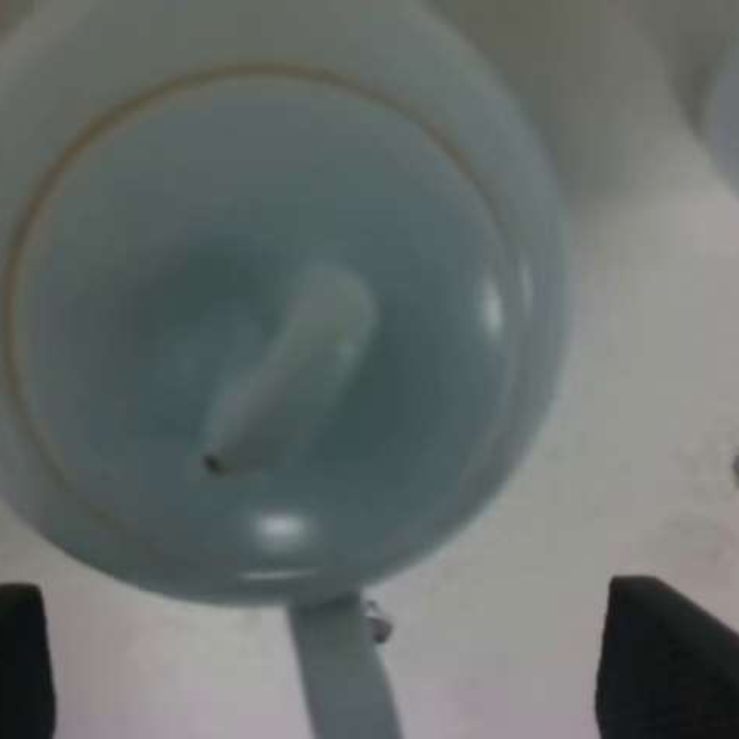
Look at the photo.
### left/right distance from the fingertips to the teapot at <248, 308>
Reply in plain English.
0.4 inches to the left to line up with the teapot at <248, 308>.

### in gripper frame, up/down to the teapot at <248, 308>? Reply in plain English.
Looks like 2.0 inches up.

